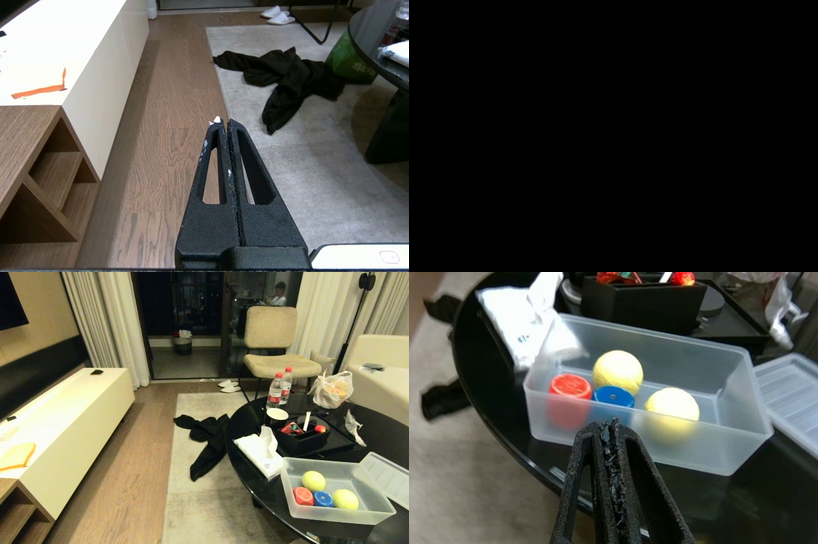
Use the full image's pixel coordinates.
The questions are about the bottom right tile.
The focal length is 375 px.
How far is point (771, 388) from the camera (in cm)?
55.1
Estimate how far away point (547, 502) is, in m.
0.868
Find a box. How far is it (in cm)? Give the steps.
Location: (706, 452)
Opposite edges: (528, 373), (767, 419)
Apparent span = √((767 - 528)² + (419 - 373)²) = 243 px
True span ≈ 25.3 cm
Distance = focal length × true span / apparent span = 375 × 25.3 / 243 = 39.0 cm
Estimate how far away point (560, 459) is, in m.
0.416
